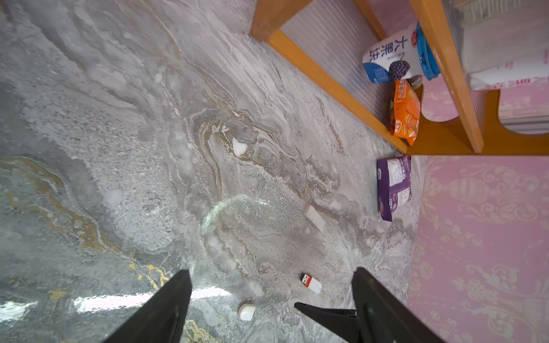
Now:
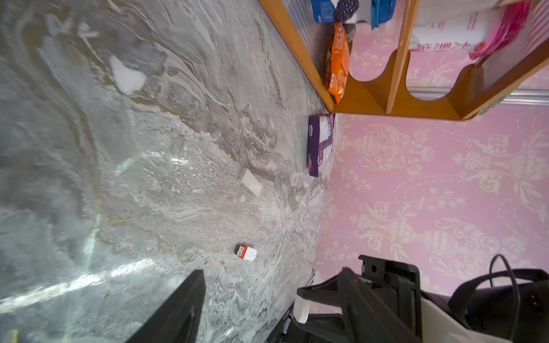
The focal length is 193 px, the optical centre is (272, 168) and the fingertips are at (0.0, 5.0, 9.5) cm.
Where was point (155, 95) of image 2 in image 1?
[251, 155]
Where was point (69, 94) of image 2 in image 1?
[215, 159]
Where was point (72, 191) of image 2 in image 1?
[209, 208]
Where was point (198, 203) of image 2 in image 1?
[272, 227]
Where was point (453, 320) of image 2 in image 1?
out of view
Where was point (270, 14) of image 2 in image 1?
[326, 90]
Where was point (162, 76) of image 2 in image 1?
[255, 144]
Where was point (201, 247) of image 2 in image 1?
[272, 264]
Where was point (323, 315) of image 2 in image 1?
out of view
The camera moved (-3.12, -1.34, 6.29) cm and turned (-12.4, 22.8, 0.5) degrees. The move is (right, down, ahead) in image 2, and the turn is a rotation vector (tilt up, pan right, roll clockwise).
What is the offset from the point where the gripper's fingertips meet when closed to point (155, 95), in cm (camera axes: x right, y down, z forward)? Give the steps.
Same point in image 1: (251, 155)
Lens distortion: small, but non-square pixels can throw off triangulation
Depth ≈ 14.4 cm
Right of the camera ≈ -8.7 cm
Down from the camera ≈ -5.1 cm
Offset = (right, down, depth) - fingertips = (-8.7, -5.1, 14.4) - (0.0, 5.0, 9.5) = (-8.7, -10.1, 4.9) cm
Between the fingers? no
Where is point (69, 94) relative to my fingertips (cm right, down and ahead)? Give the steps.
Same point in image 1: (215, 159)
Lens distortion: small
Without the rotation = (215, 159) rotated by (12.4, -22.8, -0.5) degrees = (109, 109)
Shift in x = 109 - 69 = 40 px
Pixels from centre = 109 - 272 = -163 px
Depth = (focal length × move right - pixels from centre × move ahead) / shift = (193 × (-3.12) - (-163) × 6.29) / 40 = (-602.16 - (-1025.27)) / 40 = 423.11 / 40 = 10.6 cm
Right of the camera ≈ -11.2 cm
Down from the camera ≈ -3.9 cm
Offset = (right, down, depth) - fingertips = (-11.2, -3.9, 10.6) - (0.0, 5.0, 9.5) = (-11.2, -8.9, 1.1) cm
Between the fingers? no
